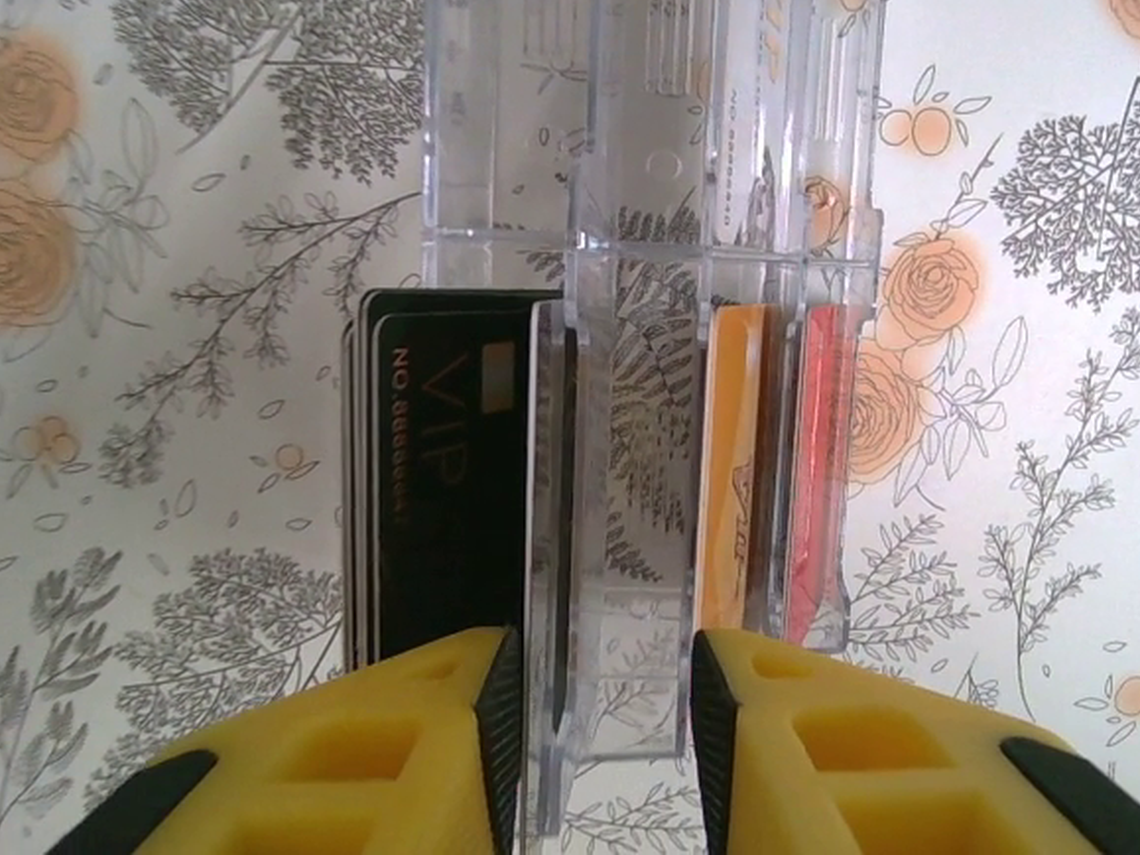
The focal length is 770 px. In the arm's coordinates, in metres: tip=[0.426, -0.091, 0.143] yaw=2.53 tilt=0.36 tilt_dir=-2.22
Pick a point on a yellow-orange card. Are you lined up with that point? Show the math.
Yellow-orange card: at (715, 570)
Going straight down, the gripper lands at: (598, 462)
Offset right in the image ≈ 0.023 m
Offset up in the image ≈ -0.011 m
Image right, in the arm's axes = (cos(yaw), sin(yaw)) = (cos(2.53), sin(2.53)) = (-0.819, 0.574)
Image up, in the arm's axes = (-sin(yaw), cos(yaw)) = (-0.574, -0.819)
Move = offset right * image right + offset up * image up = 0.023 * (-0.819, 0.574) + (-0.011) * (-0.574, -0.819) = (-0.013, 0.022) m
New position = tip + move = (0.426, -0.091) + (-0.013, 0.022) = (0.413, -0.069) m
Length of the move = sqrt((-0.013)^2 + 0.022^2) = 0.026 m
Lined up (within 0.02 m)? 0.026 >= 0.02, so no
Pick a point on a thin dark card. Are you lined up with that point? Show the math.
Thin dark card: at (453, 371)
Going straight down, the gripper lands at: (598, 462)
Offset right in the image ≈ -0.021 m
Offset up in the image ≈ 0.034 m
Image right, in the arm's axes = (cos(yaw), sin(yaw)) = (cos(2.53), sin(2.53)) = (-0.819, 0.574)
Image up, in the arm's axes = (-sin(yaw), cos(yaw)) = (-0.574, -0.819)
Move = offset right * image right + offset up * image up = -0.021 * (-0.819, 0.574) + 0.034 * (-0.574, -0.819) = (-0.002, -0.040) m
New position = tip + move = (0.426, -0.091) + (-0.002, -0.040) = (0.424, -0.131) m
Length of the move = sqrt((-0.002)^2 + (-0.040)^2) = 0.040 m
Lined up (within 0.02 m)? 0.040 >= 0.02, so no
